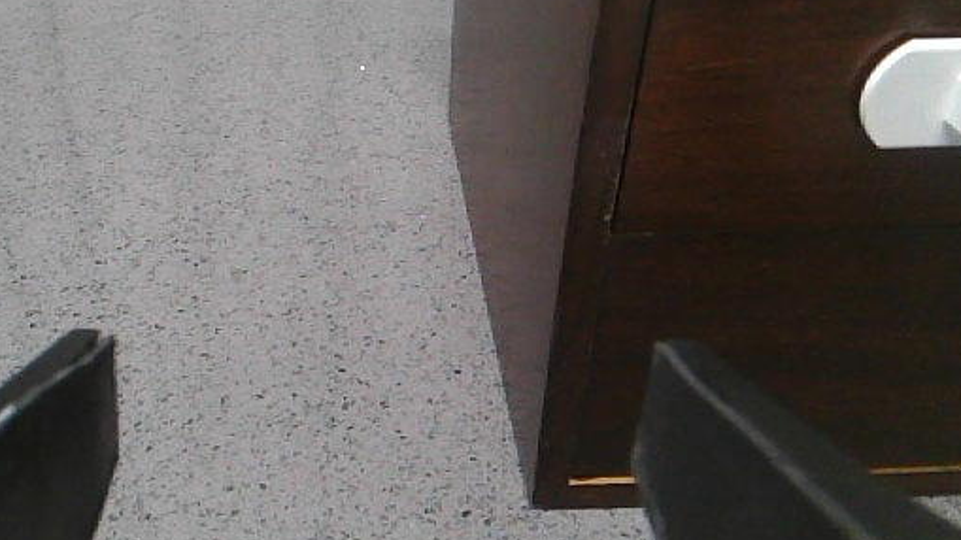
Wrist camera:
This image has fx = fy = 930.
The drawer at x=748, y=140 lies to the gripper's right.
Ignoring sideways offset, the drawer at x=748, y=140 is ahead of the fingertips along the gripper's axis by 12 cm.
